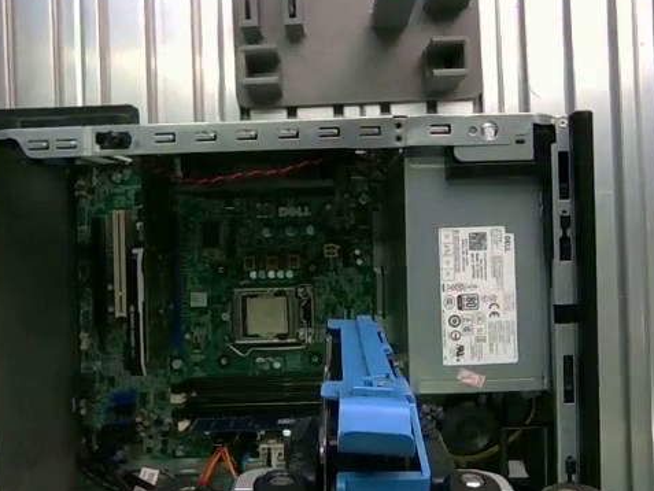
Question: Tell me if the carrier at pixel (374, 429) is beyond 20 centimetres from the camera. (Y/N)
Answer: N

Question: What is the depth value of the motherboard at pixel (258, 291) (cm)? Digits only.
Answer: 44.0

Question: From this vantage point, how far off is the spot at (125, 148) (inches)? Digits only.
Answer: 11.4

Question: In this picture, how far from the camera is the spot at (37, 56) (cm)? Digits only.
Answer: 45.7

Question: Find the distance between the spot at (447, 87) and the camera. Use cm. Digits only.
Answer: 43.7

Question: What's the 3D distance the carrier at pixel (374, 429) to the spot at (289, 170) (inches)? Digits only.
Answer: 7.7

